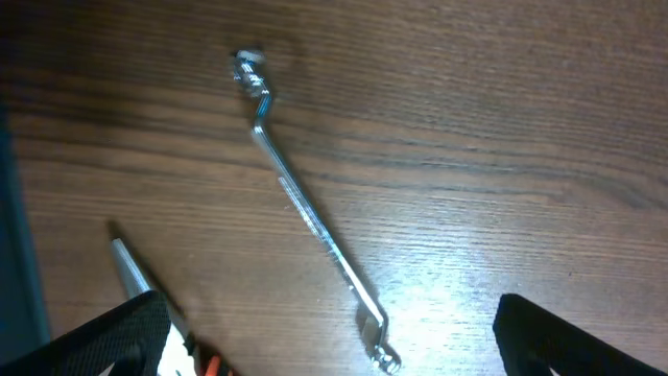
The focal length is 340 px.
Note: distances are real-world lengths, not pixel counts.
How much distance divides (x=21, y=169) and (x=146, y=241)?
0.057 meters

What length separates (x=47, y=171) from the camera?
0.141 m

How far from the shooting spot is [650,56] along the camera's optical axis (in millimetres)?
151

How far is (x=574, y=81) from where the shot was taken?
151mm

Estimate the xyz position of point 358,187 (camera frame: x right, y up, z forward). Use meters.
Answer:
(0.013, 0.000, 0.155)

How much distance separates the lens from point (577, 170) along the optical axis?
16.4 centimetres

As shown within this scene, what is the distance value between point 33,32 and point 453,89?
0.167m

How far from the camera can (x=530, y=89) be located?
150 mm

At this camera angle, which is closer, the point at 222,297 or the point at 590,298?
the point at 222,297

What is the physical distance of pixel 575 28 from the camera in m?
0.145

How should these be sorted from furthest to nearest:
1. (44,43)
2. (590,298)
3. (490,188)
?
(590,298) > (490,188) > (44,43)

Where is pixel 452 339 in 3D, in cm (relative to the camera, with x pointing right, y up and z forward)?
(6.7, -8.4, 18.5)

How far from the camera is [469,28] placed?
0.461 feet

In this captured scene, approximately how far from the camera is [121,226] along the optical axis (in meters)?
0.150

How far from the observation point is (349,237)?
0.531 ft

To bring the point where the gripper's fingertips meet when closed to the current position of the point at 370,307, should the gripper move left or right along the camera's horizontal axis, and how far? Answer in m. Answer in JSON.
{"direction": "right", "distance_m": 0.020}

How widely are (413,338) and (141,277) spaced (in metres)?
0.141

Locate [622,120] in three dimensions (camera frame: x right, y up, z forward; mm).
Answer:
(138, 31, 158)

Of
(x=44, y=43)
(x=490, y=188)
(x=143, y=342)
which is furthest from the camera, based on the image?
(x=490, y=188)

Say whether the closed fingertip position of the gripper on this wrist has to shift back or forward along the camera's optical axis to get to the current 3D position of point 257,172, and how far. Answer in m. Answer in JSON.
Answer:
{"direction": "forward", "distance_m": 0.055}

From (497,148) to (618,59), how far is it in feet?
0.214

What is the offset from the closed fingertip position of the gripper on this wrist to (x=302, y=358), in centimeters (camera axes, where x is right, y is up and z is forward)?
(-1.5, -5.7, 8.5)

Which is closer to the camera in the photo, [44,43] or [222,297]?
[44,43]

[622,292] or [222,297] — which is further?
[622,292]

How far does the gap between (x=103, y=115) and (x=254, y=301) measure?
0.348ft

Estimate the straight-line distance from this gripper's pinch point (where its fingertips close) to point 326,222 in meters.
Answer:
0.067

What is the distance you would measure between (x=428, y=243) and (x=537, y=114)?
0.255 ft
